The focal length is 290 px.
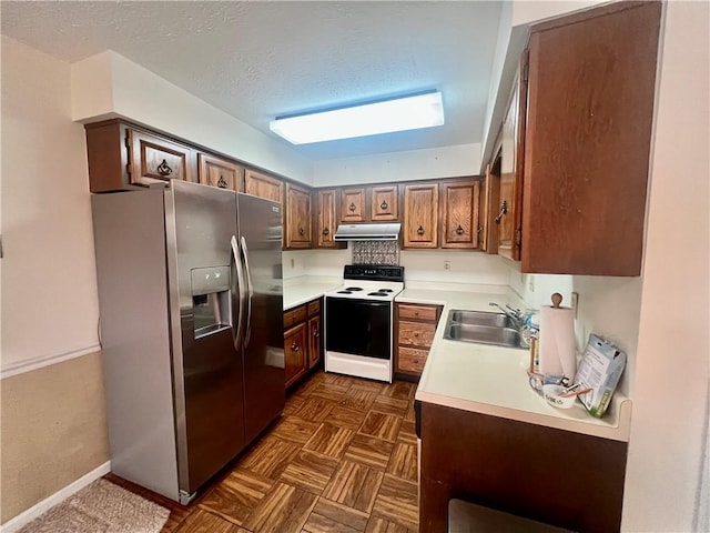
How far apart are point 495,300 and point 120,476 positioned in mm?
3173

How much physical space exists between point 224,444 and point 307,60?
2271 mm

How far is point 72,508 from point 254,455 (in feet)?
3.06

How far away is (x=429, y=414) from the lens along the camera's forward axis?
3.74 feet

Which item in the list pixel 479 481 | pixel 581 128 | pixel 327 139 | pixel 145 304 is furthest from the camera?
pixel 327 139

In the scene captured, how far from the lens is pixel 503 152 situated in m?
1.33

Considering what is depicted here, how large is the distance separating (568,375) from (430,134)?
2.24 m

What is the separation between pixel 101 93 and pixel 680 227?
2.51 meters

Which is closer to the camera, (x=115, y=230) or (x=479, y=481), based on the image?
(x=479, y=481)

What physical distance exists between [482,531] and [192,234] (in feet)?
5.63

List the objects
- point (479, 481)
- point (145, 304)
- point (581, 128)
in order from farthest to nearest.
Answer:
point (145, 304) → point (479, 481) → point (581, 128)

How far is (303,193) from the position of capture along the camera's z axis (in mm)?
3316

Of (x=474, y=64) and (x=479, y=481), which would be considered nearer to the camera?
(x=479, y=481)

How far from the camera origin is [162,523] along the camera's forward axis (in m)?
1.47

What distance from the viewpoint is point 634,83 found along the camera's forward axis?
81 centimetres

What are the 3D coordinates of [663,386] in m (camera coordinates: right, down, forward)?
(0.90, 0.35, 0.84)

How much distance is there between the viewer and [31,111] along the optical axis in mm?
1484

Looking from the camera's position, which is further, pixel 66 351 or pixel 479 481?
pixel 66 351

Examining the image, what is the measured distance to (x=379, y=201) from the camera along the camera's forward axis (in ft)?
10.7

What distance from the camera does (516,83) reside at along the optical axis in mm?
1069

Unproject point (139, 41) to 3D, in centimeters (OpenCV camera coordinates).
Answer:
(-107, -112, 143)

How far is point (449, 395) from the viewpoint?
43.8 inches

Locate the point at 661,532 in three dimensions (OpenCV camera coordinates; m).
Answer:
(0.91, 0.79, 0.85)
